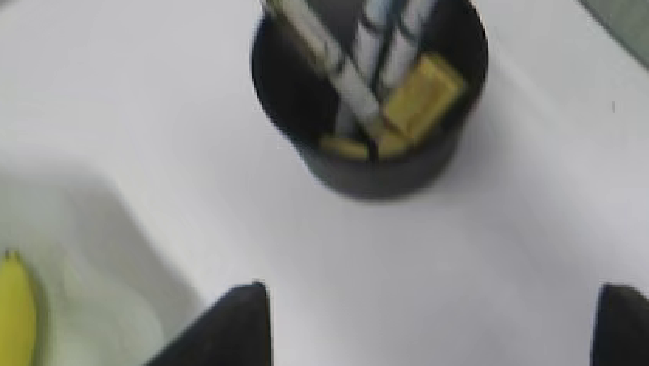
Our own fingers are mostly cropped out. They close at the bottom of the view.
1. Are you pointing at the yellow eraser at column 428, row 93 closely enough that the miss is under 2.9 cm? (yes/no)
yes
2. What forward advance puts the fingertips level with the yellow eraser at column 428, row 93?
about 7 in
